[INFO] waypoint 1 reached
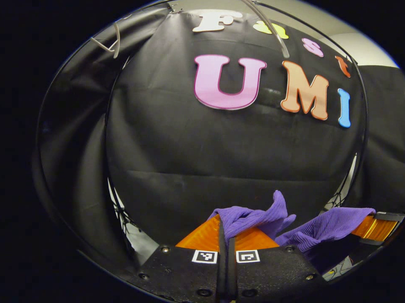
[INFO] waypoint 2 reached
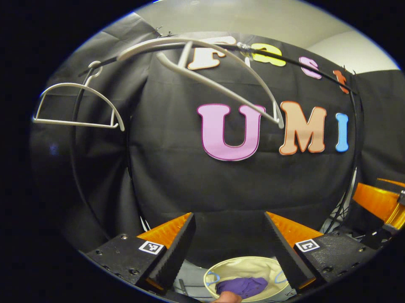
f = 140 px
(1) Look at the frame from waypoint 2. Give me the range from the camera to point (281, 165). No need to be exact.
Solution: Somewhere near 544 millimeters.
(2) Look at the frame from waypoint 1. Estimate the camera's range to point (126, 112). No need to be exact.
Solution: Roughly 443 millimeters.
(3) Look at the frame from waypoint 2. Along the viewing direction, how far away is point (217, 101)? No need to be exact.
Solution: 556 millimeters, roughly.
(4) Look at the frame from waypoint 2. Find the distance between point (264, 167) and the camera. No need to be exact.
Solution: Roughly 556 millimeters.
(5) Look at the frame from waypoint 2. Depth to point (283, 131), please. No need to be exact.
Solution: Depth: 522 millimeters.
